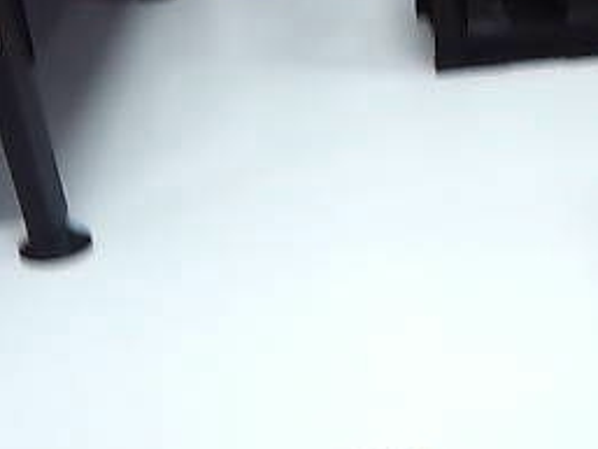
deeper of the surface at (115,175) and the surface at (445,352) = The surface at (115,175).
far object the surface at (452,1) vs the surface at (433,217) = The surface at (452,1).
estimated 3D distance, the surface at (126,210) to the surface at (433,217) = 13.3 cm.
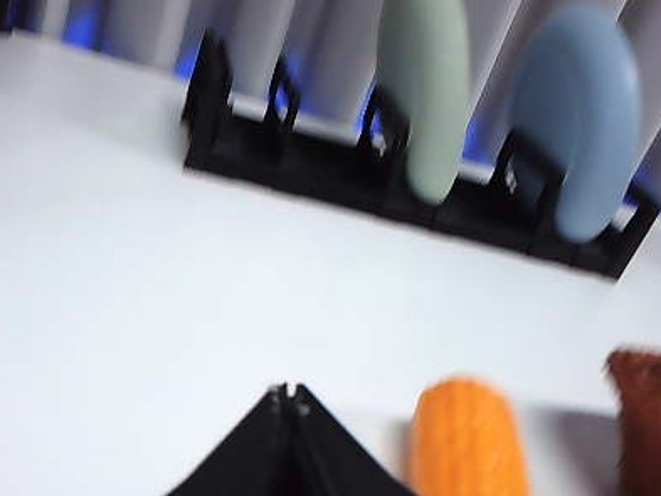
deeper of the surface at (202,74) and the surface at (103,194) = The surface at (202,74).
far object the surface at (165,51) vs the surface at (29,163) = The surface at (165,51).
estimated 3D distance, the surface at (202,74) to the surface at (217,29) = 20.4 cm.
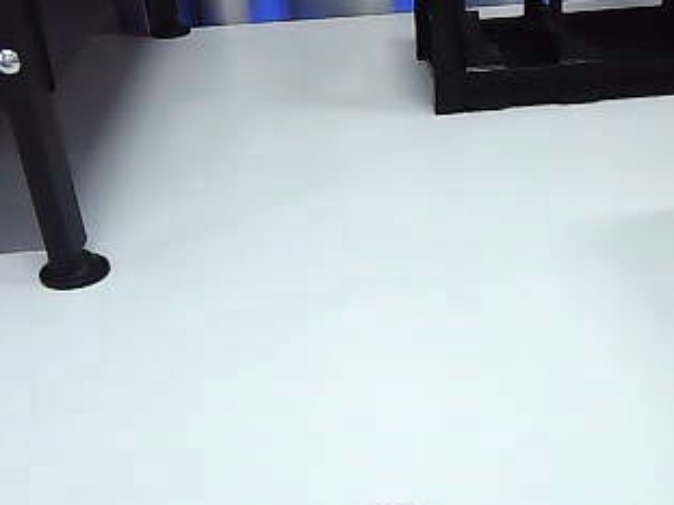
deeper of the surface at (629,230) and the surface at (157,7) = The surface at (157,7).
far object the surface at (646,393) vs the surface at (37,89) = The surface at (37,89).
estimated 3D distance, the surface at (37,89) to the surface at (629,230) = 24.9 cm.
